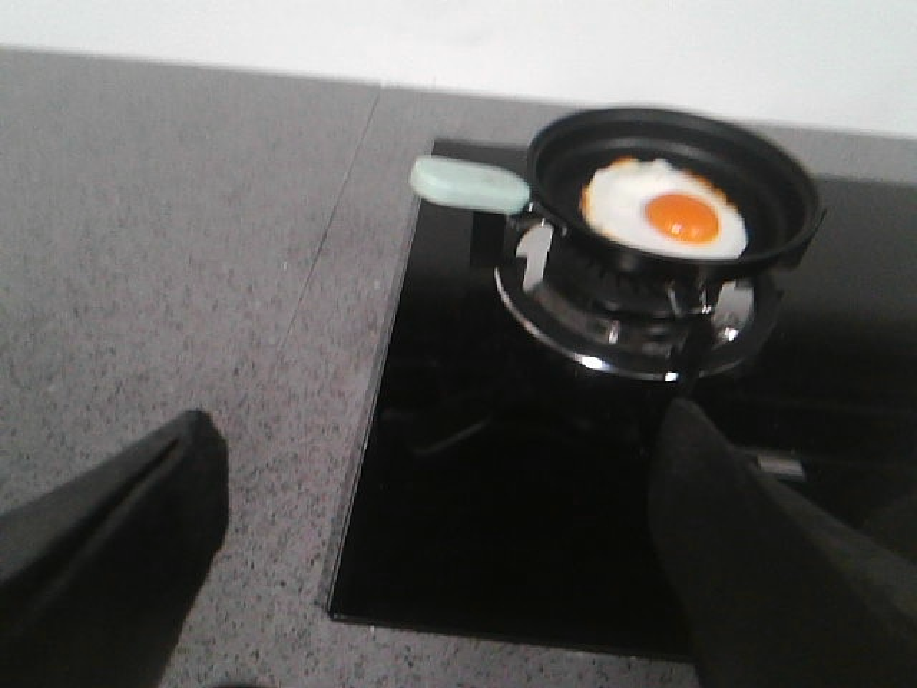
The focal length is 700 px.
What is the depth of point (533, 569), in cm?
31.3
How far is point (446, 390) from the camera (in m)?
0.39
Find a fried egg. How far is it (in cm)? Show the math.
Position in the image: (651, 207)
Edges: (584, 189), (743, 225)
Size in the image = √((743 - 584)² + (225 - 189)²) = 163 px
Physical size ≈ 9.1 cm
Depth = focal length × physical size / size in the image = 700 × 9.1 / 163 = 39.1 cm
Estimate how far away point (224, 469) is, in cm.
10.2
